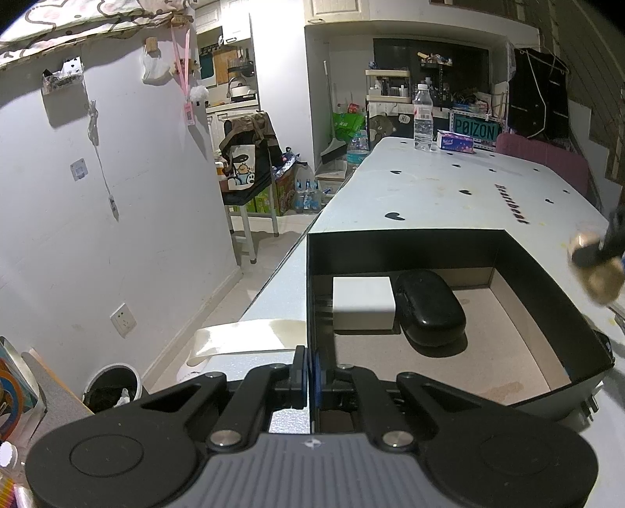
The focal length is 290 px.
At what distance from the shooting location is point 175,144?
3.111 ft

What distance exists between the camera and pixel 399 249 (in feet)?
0.83

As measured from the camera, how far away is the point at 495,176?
24.41 inches

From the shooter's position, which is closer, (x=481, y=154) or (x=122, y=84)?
(x=122, y=84)

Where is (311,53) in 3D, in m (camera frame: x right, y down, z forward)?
(-0.004, -1.695, 1.634)

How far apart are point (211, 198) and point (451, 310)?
124.5 centimetres

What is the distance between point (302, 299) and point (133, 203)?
34.57 inches

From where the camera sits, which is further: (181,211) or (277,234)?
(277,234)

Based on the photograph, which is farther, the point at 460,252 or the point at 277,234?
the point at 277,234

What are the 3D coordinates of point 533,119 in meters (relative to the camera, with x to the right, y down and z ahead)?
(1.418, -1.066, 1.231)

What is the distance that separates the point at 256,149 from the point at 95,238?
3.032 feet

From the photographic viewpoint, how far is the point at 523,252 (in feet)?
0.69

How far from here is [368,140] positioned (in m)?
1.94

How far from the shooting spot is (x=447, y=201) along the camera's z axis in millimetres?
469

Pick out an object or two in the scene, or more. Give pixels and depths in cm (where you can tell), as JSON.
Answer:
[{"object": "black case", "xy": [430, 309], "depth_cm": 21.4}, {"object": "water bottle", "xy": [423, 117]}, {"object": "purple tissue pack", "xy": [455, 141], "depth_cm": 80.0}, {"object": "white block", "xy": [363, 303], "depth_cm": 22.6}, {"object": "white table", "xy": [430, 195], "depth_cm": 49.1}, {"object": "black box", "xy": [547, 289], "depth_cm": 18.2}]

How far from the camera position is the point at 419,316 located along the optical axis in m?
0.21

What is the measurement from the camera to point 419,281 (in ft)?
0.79

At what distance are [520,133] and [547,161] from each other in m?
0.26
